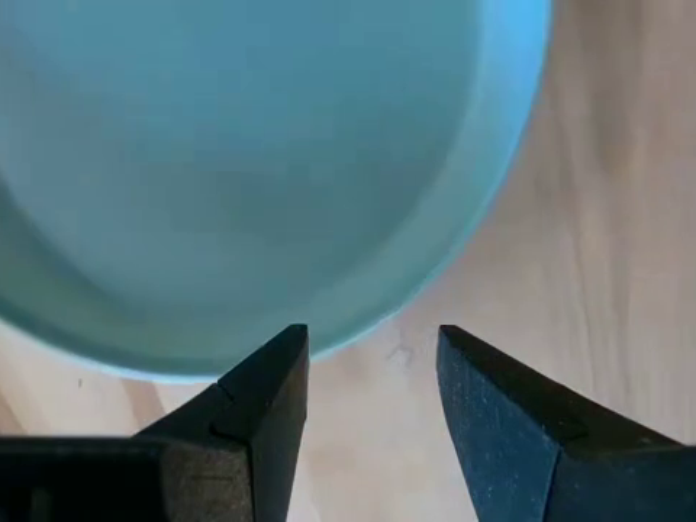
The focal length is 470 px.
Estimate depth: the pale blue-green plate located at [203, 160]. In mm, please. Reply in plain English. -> In camera coordinates, the pale blue-green plate located at [203, 160] has a depth of 135 mm.
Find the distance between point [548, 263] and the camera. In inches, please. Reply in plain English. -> Point [548, 263] has a depth from the camera of 5.5 in.
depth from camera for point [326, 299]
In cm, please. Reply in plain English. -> The distance between the lens and point [326, 299] is 13.6 cm.
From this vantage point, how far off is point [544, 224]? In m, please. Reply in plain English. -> The depth of point [544, 224] is 0.136 m.
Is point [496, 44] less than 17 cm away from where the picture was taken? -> yes
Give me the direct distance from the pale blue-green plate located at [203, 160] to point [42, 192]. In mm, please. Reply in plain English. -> The pale blue-green plate located at [203, 160] and point [42, 192] sit about 54 mm from each other.
